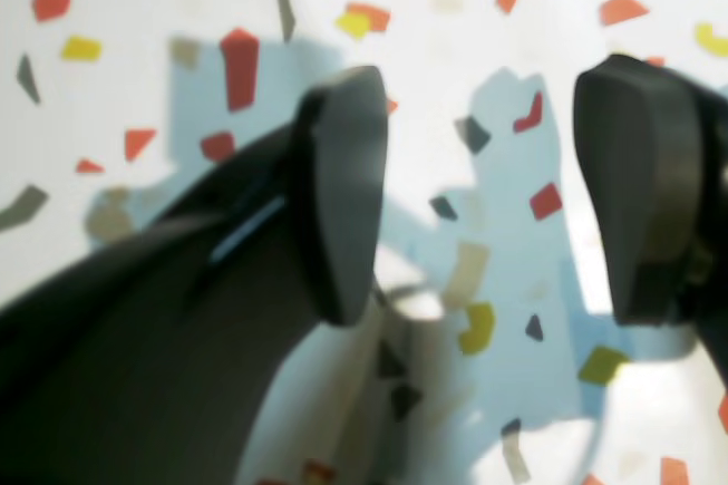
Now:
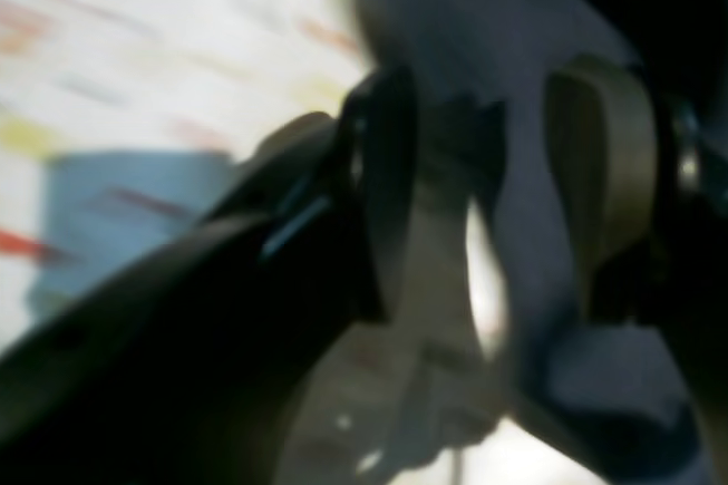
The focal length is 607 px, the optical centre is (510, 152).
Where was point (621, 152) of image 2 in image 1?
moved
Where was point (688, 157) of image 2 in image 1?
on the gripper
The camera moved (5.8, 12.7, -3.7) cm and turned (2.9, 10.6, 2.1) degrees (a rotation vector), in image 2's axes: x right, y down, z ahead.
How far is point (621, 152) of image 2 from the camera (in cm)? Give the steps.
Same point in image 1: it moved, so can't triangulate
Depth by eye ≈ 8.6 cm
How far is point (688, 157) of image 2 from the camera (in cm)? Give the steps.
Same point in image 1: it moves with the camera, so can't triangulate
Depth by eye ≈ 8.4 cm
